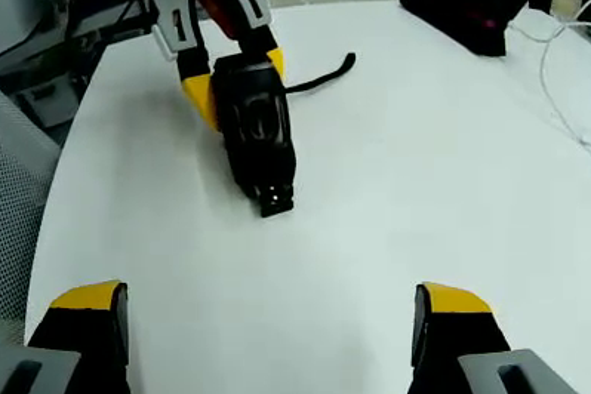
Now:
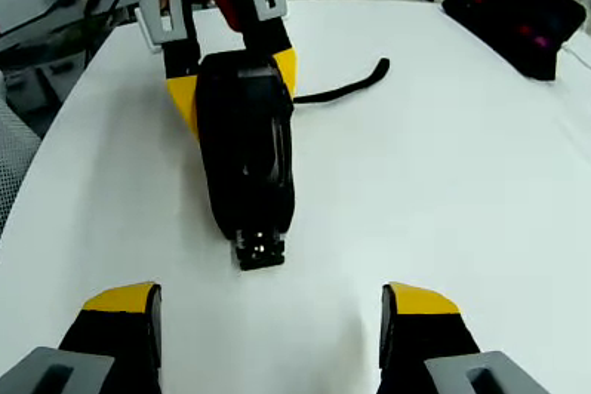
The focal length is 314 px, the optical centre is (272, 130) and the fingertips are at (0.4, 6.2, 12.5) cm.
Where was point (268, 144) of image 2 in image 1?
[274, 116]
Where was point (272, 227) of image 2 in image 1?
[281, 180]
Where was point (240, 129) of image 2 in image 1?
[252, 106]
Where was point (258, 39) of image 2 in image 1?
[253, 42]
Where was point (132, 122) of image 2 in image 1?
[142, 121]
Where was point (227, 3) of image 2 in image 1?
[223, 17]
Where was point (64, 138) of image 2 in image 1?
[84, 141]
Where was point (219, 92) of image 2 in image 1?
[233, 82]
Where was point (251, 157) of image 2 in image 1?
[264, 123]
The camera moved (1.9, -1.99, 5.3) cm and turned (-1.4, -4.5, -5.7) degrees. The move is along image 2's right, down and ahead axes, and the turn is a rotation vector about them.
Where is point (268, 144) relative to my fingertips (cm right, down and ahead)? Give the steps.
In image 1: (274, 116)
Lens distortion: small
Corrected for the turn = (274, 116) rotated by (1.4, 4.5, 5.7) degrees = (300, 110)
Parallax in y = 110 - 144 = -34 px
Pixels from centre = 110 - 130 = -20 px
Depth = (focal length * move down - pixels from centre * move ahead) / parallax = (314 * (-1.99) - (-20) * 5.3) / (-34) = (-624.86 - (-106)) / (-34) = -518.86 / (-34) = 15.3 cm
Right of the camera = (x - centre x) * depth / focal length = (268 - 272) * 15.3 / 314 = -0.2 cm
Down from the camera = (y - centre y) * depth / focal length = (144 - 130) * 15.3 / 314 = 0.7 cm
Offset = (right, down, depth) - fingertips = (-0.2, 0.7, 15.3) - (0.4, 6.2, 12.5) = (-0.6, -5.5, 2.8) cm
Between the fingers? no
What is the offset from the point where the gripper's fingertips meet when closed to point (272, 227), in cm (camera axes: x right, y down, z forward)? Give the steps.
In image 1: (281, 180)
Lens distortion: small
Corrected for the turn = (281, 180) rotated by (1.4, 4.5, 5.7) degrees = (301, 174)
Parallax in y = 174 - 227 = -53 px
Pixels from centre = 174 - 130 = 44 px
Depth = (focal length * move down - pixels from centre * move ahead) / parallax = (314 * (-1.99) - 44 * 5.3) / (-53) = (-624.86 - 233.2) / (-53) = -858.06 / (-53) = 16.2 cm
Right of the camera = (x - centre x) * depth / focal length = (272 - 272) * 16.2 / 314 = 0.0 cm
Down from the camera = (y - centre y) * depth / focal length = (227 - 130) * 16.2 / 314 = 5.0 cm
Offset = (right, down, depth) - fingertips = (0.0, 5.0, 16.2) - (0.4, 6.2, 12.5) = (-0.4, -1.2, 3.7) cm
Between the fingers? no
